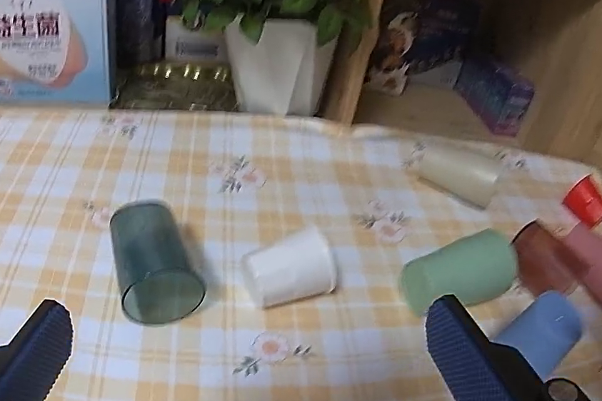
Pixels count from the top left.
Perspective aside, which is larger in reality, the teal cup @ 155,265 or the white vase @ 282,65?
the white vase

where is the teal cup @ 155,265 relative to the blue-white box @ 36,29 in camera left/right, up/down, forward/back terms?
right by 25.0 cm, then down by 28.8 cm, then back by 26.6 cm

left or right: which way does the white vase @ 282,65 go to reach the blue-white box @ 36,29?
left

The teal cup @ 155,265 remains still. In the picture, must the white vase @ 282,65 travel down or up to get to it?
down

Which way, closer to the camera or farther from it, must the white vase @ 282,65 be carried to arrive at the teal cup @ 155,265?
closer

